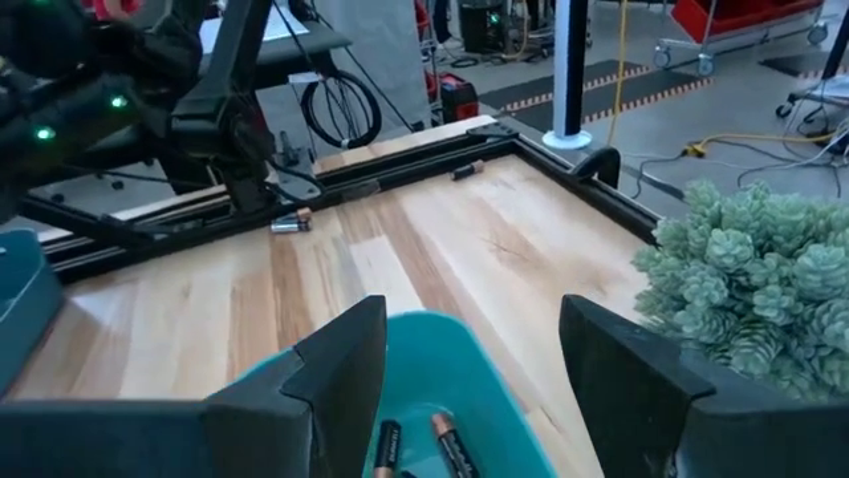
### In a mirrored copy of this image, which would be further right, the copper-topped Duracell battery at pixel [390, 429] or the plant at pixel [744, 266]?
The copper-topped Duracell battery

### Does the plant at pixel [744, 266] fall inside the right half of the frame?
Yes

